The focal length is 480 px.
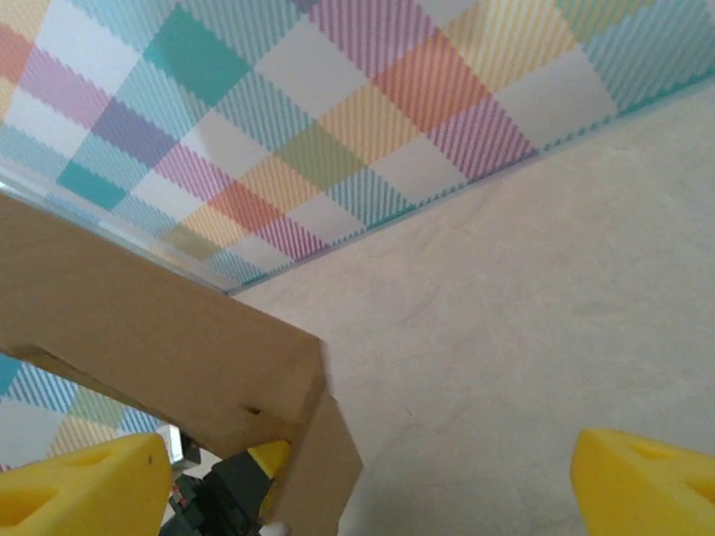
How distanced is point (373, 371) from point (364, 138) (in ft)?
0.875

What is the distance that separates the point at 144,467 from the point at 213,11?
47.2cm

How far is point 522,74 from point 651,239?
19.6cm

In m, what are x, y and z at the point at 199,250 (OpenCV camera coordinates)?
(-0.280, -0.031, 0.846)

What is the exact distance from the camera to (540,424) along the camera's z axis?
35.9cm

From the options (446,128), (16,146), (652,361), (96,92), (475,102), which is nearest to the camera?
(652,361)

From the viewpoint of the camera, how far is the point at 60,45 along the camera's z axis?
1.699 ft

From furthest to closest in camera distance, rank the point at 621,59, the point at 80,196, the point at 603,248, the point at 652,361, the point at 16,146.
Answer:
the point at 80,196 → the point at 16,146 → the point at 621,59 → the point at 603,248 → the point at 652,361

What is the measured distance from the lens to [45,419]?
0.726 meters

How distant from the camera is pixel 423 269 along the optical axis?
544 mm

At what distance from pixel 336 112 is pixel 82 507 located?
1.661 ft

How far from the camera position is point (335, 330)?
2.006ft

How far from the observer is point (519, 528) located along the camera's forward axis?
1.089ft

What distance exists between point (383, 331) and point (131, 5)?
41.9 cm

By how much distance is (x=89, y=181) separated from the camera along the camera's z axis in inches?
28.48

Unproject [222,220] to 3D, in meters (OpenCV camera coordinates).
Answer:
(-0.212, -0.075, 0.750)

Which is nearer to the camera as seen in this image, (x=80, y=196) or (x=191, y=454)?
(x=191, y=454)

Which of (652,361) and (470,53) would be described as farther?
(470,53)

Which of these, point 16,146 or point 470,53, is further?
point 16,146

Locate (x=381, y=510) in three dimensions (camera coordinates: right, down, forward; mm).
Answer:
(22, 221, 426)

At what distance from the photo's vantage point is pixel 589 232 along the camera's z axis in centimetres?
40.9

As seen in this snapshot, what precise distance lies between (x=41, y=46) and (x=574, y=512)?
674mm

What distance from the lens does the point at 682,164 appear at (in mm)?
377
